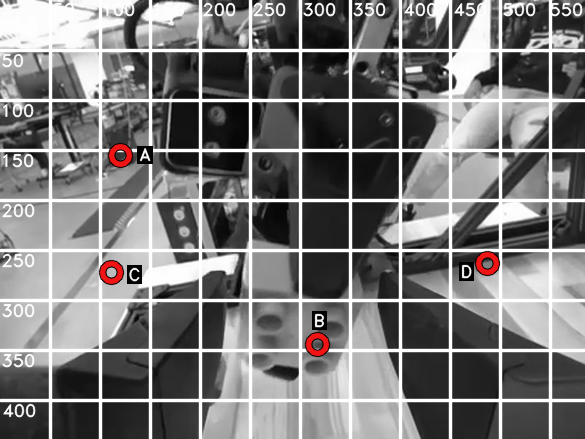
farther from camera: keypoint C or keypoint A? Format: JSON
{"result": "keypoint A"}
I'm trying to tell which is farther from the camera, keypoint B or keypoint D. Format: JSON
{"result": "keypoint D"}
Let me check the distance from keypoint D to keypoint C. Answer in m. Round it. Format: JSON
{"result_m": 2.9}
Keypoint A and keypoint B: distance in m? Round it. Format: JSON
{"result_m": 6.6}
